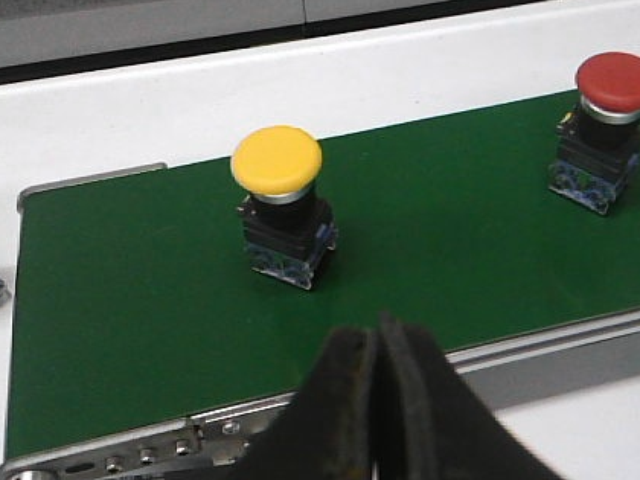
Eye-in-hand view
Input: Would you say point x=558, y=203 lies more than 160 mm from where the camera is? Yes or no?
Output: Yes
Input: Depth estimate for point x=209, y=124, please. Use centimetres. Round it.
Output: Approximately 54 cm
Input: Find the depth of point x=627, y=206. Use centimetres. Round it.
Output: Approximately 38 cm
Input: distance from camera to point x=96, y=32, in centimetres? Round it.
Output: Approximately 56 cm
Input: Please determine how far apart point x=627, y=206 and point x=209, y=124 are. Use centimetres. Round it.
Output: Approximately 29 cm
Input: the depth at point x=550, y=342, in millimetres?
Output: Approximately 345 mm
